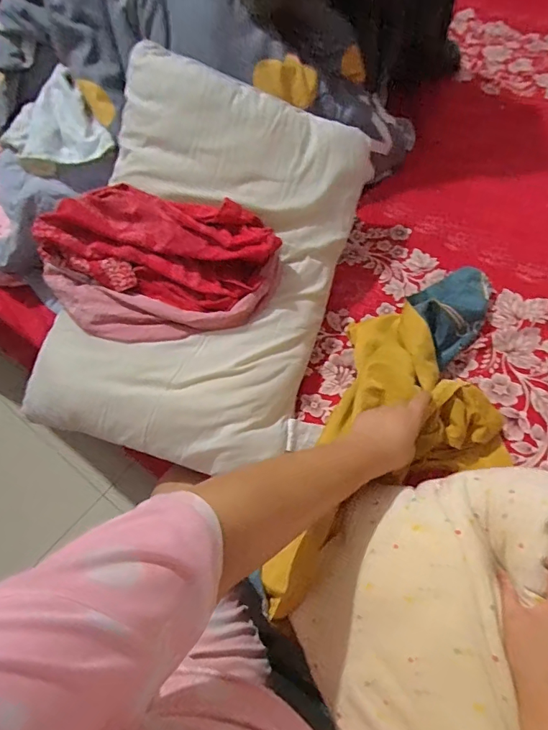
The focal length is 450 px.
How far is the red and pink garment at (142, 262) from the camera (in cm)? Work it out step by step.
Edge pixels: (37, 247), (280, 247)
Actual size ≈ 36.9 cm
Apparent size = 280 - 37 = 243 px
Distance from the camera = focal length * actual size / apparent size = 450 * 36.9 / 243 = 68.3 cm
